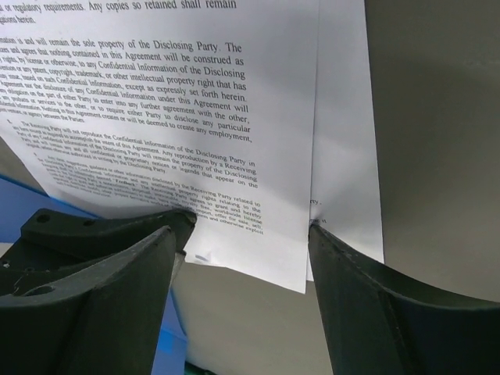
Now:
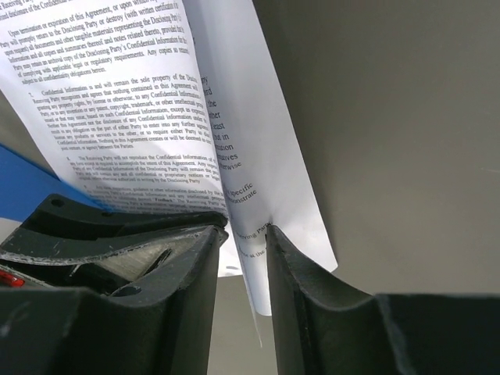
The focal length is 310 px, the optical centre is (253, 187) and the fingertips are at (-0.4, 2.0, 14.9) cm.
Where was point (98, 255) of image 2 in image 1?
[60, 267]
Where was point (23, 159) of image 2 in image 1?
[17, 185]
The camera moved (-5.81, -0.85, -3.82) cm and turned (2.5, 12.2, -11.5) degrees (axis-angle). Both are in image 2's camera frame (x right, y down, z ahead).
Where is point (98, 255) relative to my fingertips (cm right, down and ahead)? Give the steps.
Match in image 1: (60, 267)
Lens distortion: small
Without the rotation = (60, 267) rotated by (-2.5, -12.2, 11.5) degrees = (-67, 242)
Shift in x = -67 - 98 = -165 px
Pixels from centre = -67 - 253 = -320 px
Depth = (focal length · move right - pixels from centre · move ahead) / shift = (310 · (-5.81) - (-320) · (-3.82)) / (-165) = (-1801.1 - 1222.4) / (-165) = -3023.5 / (-165) = 18.3 cm
Right of the camera ≈ -9.3 cm
Down from the camera ≈ 4.1 cm
From the fingertips = (right, down, depth) - fingertips = (-9.3, 4.1, 18.3) - (-0.4, 2.0, 14.9) = (-8.9, 2.1, 3.4) cm
If I closed now, would that point be between the fingertips? no
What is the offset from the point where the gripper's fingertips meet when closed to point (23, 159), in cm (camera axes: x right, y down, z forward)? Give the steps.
Match in image 1: (17, 185)
Lens distortion: small
Without the rotation = (17, 185) rotated by (-2.5, -12.2, 11.5) degrees = (-103, 135)
Shift in x = -103 - 23 = -126 px
Pixels from centre = -103 - 253 = -356 px
Depth = (focal length · move right - pixels from centre · move ahead) / shift = (310 · (-5.81) - (-356) · (-3.82)) / (-126) = (-1801.1 - 1359.92) / (-126) = -3161.02 / (-126) = 25.1 cm
Right of the camera ≈ -19.0 cm
Down from the camera ≈ -2.3 cm
From the fingertips = (right, down, depth) - fingertips = (-19.0, -2.3, 25.1) - (-0.4, 2.0, 14.9) = (-18.6, -4.3, 10.2) cm
If I closed now, would that point be between the fingertips? no
